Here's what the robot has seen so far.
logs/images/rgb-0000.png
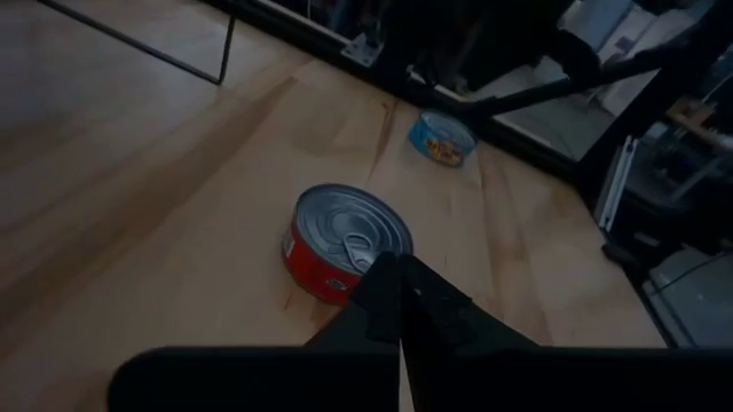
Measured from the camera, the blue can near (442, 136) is 17.7 inches away.
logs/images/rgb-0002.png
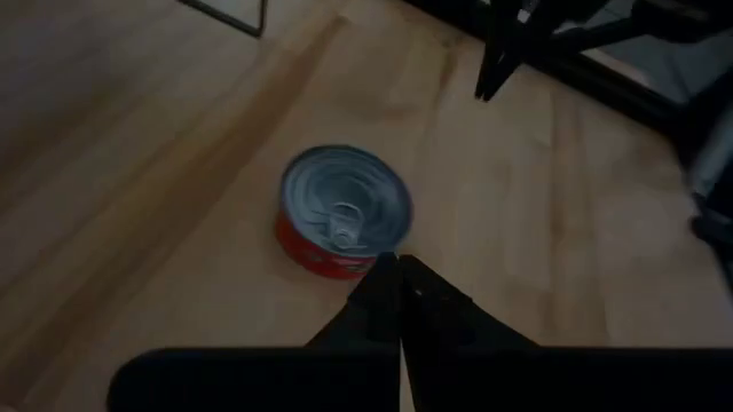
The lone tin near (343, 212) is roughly 3.2 inches across.
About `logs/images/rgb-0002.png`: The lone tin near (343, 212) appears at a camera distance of 9.0 inches.
